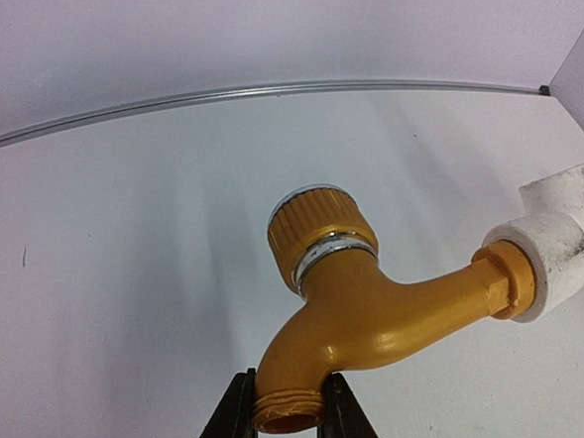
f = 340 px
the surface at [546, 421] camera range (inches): 9.1
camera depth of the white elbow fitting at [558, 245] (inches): 3.6
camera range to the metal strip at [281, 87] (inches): 17.9
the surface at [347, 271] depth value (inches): 4.0
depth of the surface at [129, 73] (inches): 15.4
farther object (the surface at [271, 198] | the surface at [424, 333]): surface at [271, 198]
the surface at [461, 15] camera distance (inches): 16.5
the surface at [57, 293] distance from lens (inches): 10.3
